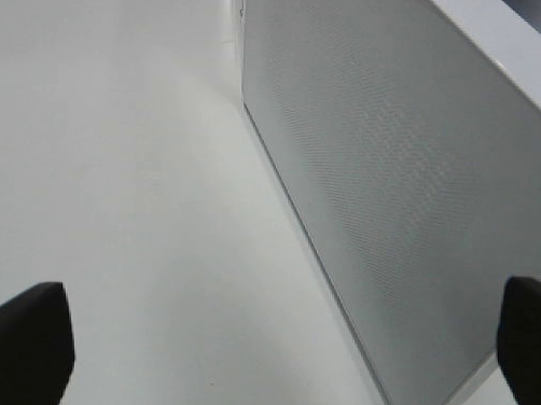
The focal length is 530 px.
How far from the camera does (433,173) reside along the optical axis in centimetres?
24.5

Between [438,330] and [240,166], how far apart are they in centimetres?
26.4

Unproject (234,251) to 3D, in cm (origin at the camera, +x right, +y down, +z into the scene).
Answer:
(-2.9, 4.0, 43.2)

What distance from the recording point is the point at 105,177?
18.63 inches

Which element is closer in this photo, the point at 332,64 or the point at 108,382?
the point at 332,64

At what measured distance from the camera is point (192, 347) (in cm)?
38.0

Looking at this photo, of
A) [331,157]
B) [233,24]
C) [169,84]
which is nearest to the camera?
[331,157]

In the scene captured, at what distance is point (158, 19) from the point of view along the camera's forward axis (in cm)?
63.3

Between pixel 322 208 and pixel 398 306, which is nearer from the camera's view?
pixel 398 306

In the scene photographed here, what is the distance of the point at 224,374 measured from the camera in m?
0.369

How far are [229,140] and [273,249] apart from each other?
131 millimetres

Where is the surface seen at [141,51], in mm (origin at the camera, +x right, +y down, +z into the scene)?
(-142, -168, 591)

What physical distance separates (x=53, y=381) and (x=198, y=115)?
0.436 m

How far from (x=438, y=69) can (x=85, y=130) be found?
0.375 m

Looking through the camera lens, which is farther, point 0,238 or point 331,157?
point 0,238

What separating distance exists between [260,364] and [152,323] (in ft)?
0.272

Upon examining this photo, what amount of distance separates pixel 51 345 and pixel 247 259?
1.042 feet

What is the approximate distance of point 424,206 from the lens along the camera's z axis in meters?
0.260

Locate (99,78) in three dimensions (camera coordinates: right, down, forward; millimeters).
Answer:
(-177, -130, 557)

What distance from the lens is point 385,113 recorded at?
10.83 inches

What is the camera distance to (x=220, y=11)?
2.143ft

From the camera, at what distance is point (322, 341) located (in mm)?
388

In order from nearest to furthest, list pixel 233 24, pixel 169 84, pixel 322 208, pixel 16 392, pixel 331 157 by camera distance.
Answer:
pixel 16 392, pixel 331 157, pixel 322 208, pixel 169 84, pixel 233 24
